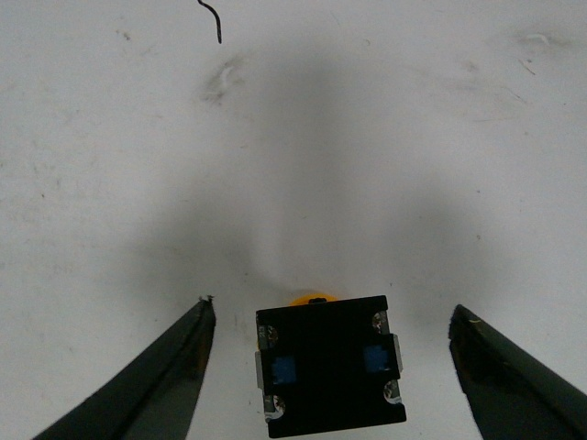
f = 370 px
If I'm looking through this camera, how far away is the spot at pixel x=459, y=333?
Options: 9.4 centimetres | 17.0 centimetres
-> 9.4 centimetres
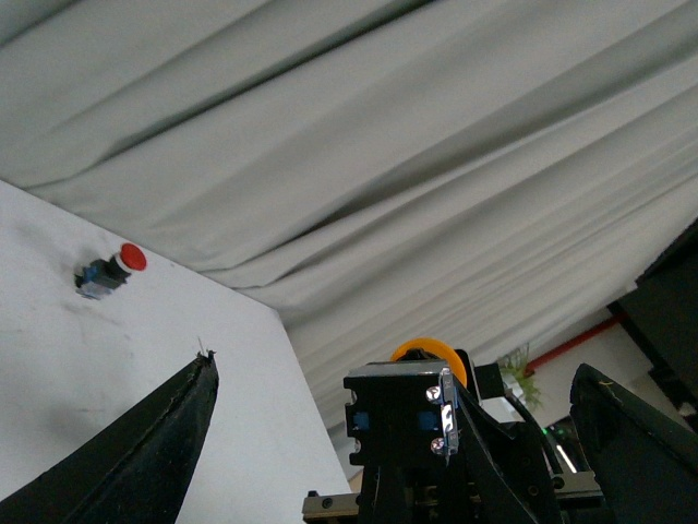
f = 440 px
If I'm looking through this camera, how far away is the spot at pixel x=322, y=202?
Options: 33.8 centimetres | 7.5 centimetres | 71.9 centimetres | 15.9 centimetres
-> 71.9 centimetres
